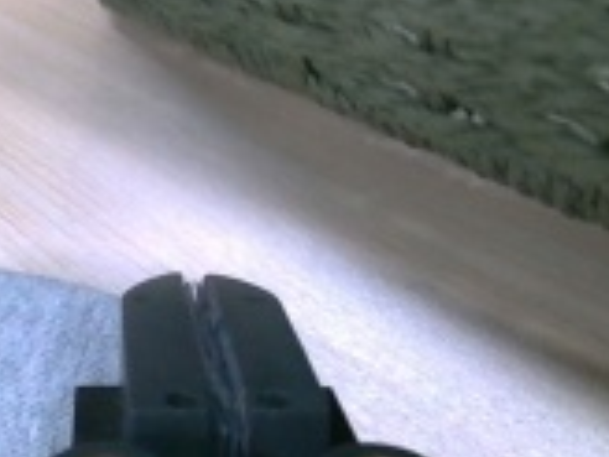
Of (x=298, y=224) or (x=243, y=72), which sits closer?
(x=298, y=224)

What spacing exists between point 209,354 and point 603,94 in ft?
0.191

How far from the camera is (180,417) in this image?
76 millimetres

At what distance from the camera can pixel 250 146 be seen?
0.154 meters

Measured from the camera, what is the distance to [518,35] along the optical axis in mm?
111

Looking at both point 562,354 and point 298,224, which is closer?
point 562,354

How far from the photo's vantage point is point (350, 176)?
14.6 cm

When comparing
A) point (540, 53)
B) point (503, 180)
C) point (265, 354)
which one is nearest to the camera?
point (265, 354)

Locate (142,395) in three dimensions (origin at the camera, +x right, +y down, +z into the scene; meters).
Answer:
(-0.016, 0.016, 0.077)

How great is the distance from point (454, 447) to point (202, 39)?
0.091 m

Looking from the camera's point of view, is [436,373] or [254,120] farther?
[254,120]

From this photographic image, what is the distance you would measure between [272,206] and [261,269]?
1.2cm

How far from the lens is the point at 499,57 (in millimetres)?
116

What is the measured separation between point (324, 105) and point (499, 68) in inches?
1.63

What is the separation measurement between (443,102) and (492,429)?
4.9 centimetres

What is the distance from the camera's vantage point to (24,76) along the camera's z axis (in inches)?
7.09

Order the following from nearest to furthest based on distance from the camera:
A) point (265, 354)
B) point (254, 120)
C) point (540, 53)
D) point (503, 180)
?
point (265, 354) → point (540, 53) → point (503, 180) → point (254, 120)

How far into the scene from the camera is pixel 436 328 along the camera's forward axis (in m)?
0.128

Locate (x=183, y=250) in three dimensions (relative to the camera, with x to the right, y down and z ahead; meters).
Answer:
(-0.022, 0.004, 0.146)

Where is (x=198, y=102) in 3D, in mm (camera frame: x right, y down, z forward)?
(-21, -25, 163)

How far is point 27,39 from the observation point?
0.613ft

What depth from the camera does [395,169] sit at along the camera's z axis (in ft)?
0.473
